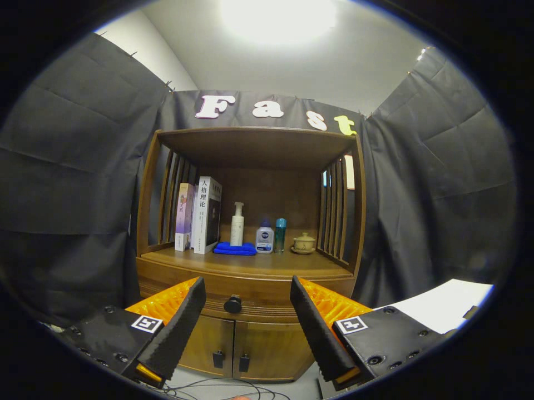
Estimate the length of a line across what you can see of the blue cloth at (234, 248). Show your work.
True span ≈ 13.1 cm
Opposite edges: (215, 247), (256, 250)
Apparent span = √((256 − 215)² + (250 − 247)²) = 41 px
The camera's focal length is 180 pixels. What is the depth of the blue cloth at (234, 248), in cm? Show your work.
Distance = focal length × true span / apparent span = 180 × 13.1 / 41 = 57.5 cm
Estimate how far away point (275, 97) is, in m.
1.331
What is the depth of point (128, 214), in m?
0.837
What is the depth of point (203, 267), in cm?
39.1
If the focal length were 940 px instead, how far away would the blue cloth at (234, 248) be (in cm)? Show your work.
Distance = focal length × true span / apparent span = 940 × 13.1 / 41 = 300.3 cm
